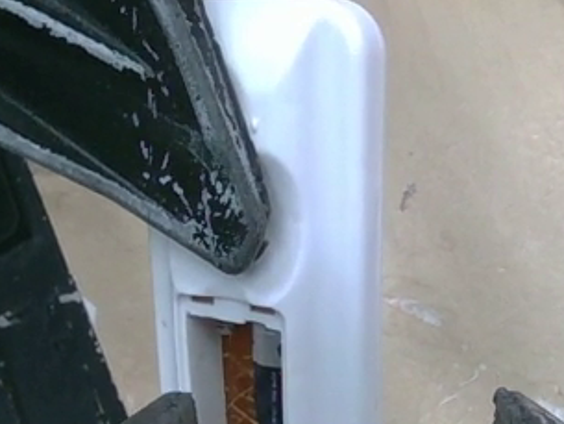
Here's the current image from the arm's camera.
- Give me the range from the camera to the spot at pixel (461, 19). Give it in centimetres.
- ~36.4 centimetres.
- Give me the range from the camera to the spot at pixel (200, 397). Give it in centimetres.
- ~16.7 centimetres.
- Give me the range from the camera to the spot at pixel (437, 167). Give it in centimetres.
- ~33.3 centimetres.
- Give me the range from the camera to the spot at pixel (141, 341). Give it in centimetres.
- ~33.1 centimetres.
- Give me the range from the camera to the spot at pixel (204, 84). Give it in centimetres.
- ~13.7 centimetres.
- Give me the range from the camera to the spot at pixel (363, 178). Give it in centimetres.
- ~14.4 centimetres.
